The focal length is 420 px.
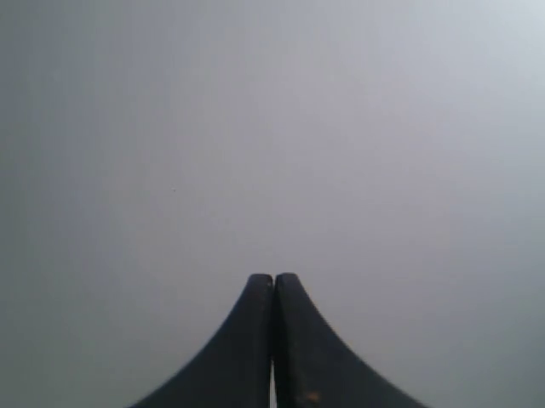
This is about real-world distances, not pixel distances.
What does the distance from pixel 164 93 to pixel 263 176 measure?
149 millimetres

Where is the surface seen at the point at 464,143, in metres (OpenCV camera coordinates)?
(0.221, -0.051, 0.484)

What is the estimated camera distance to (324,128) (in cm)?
48.5

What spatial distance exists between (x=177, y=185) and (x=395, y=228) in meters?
0.26

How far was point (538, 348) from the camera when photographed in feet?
1.58

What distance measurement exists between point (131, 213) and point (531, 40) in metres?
0.50

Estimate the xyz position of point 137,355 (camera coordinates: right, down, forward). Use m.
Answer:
(-0.154, 0.194, 0.487)

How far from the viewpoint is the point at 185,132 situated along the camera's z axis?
48.5 centimetres

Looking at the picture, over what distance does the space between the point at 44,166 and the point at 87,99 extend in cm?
9.1

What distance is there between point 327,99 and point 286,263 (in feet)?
0.64

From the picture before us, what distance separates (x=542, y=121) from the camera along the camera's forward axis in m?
0.48

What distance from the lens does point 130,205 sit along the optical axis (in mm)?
487

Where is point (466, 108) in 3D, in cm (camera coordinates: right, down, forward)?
(22.3, -9.1, 48.3)

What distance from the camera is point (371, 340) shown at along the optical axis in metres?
0.49

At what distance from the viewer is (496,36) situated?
482 mm

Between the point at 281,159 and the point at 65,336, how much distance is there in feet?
1.05

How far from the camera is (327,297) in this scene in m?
0.49

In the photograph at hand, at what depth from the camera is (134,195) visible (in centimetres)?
48.7
